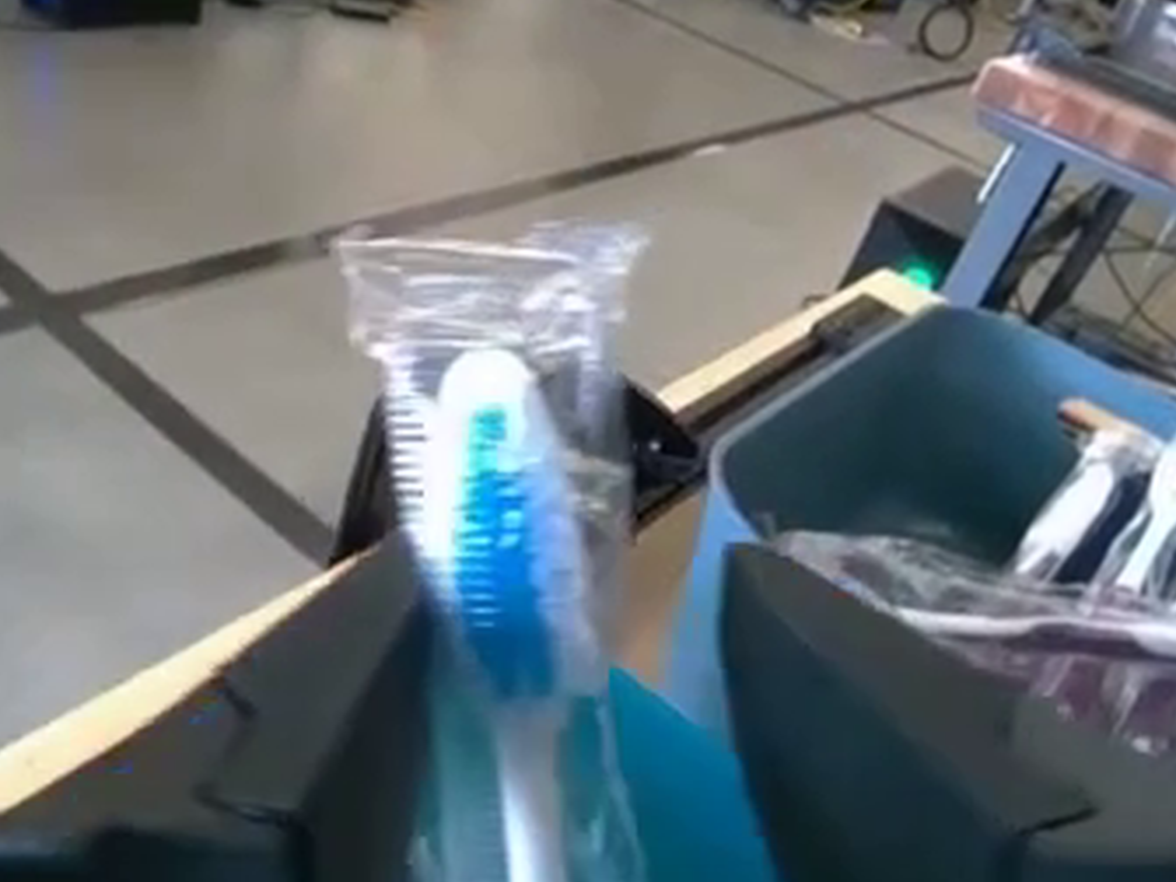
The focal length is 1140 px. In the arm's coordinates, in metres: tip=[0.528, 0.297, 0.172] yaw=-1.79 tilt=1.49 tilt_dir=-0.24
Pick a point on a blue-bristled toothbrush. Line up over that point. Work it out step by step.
Blue-bristled toothbrush: at (488, 561)
Spot straight below the gripper: (581, 612)
Error right in the picture: about -0.011 m
Error up in the picture: about -0.009 m (measured in the arm's xy plane; from this camera angle, the point appears above the landing spot)
Picture right, in the arm's axes = (cos(yaw), sin(yaw)) = (cos(-1.79), sin(-1.79)) = (-0.217, -0.976)
Picture up, in the arm's axes = (-sin(yaw), cos(yaw)) = (0.976, -0.217)
Move = error right * picture right + error up * picture up = -0.011 * (-0.217, -0.976) + (-0.009) * (0.976, -0.217) = (-0.006, 0.013) m
Target = tip + move = (0.528, 0.297) + (-0.006, 0.013) = (0.522, 0.310) m
Distance to move = sqrt((-0.006)^2 + 0.013^2) = 0.014 m
Lined up already (within 0.02 m)? 0.014 < 0.02, so yes
